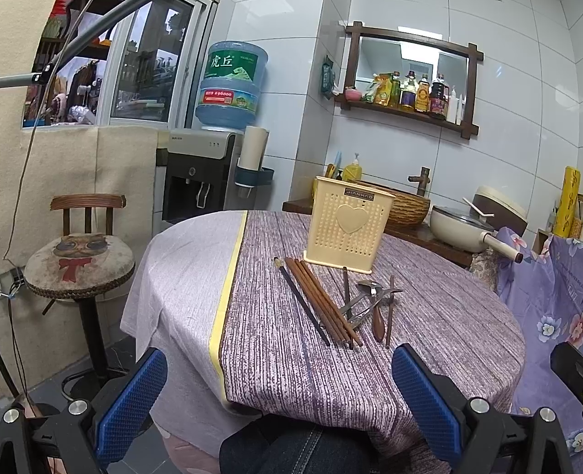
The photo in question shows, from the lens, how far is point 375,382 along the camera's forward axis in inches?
9.25

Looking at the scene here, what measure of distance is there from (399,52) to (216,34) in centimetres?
97.0

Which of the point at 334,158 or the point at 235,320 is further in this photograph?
the point at 334,158

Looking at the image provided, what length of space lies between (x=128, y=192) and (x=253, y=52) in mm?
763

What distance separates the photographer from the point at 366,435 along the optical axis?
220 millimetres

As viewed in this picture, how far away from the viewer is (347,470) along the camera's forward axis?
194 millimetres

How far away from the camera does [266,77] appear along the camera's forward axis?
115.2 cm

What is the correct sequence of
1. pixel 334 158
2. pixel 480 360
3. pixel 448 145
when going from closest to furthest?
pixel 480 360, pixel 448 145, pixel 334 158

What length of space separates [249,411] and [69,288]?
492 mm

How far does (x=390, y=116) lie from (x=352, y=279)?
1210mm

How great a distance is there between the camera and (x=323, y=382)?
0.227m

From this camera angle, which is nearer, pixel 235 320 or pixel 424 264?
pixel 235 320

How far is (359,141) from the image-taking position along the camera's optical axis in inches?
56.68

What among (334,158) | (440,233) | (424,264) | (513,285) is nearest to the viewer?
(424,264)

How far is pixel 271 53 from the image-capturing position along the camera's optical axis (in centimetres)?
111.7

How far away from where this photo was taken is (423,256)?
73.5 centimetres

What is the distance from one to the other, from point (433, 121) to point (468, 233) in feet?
2.122

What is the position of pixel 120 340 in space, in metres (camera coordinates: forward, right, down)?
(0.991, -0.746, 0.434)

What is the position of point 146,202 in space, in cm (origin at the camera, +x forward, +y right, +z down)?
(108.2, -61.7, -15.9)

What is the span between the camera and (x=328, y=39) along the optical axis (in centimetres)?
113.9

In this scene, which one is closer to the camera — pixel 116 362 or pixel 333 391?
pixel 333 391

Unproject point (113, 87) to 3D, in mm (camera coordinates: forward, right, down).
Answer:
(783, -644, -582)

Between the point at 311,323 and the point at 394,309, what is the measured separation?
0.154m
